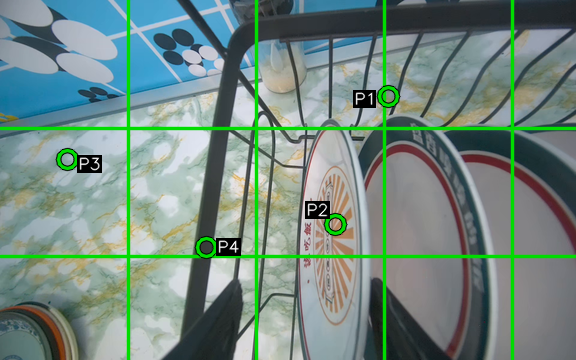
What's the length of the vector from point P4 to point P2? 7.7 centimetres
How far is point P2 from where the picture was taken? Roughly 13.1 centimetres.
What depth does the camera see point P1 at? I'd say 26.3 centimetres.
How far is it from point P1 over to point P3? Close to 48.1 centimetres.
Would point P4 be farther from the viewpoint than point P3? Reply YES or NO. NO
